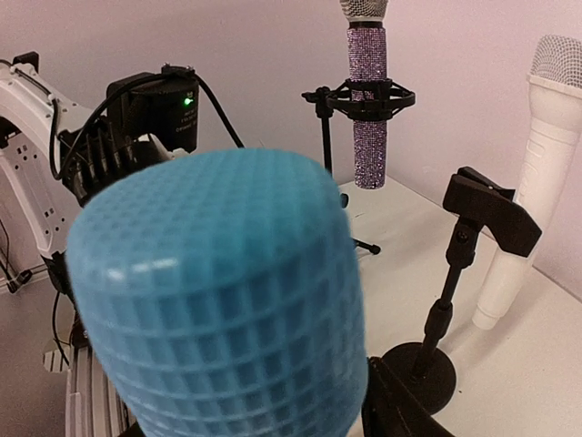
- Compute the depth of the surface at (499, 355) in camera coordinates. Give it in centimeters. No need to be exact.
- About 34 centimeters from the camera.
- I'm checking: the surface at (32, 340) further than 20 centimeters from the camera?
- yep
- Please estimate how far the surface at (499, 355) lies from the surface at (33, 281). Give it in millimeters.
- 951 millimeters
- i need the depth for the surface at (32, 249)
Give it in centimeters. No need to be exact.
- Somewhere near 58 centimeters.
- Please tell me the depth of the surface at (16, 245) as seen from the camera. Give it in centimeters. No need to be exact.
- Its depth is about 56 centimeters.
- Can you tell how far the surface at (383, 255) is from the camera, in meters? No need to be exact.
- Its depth is about 0.57 meters.
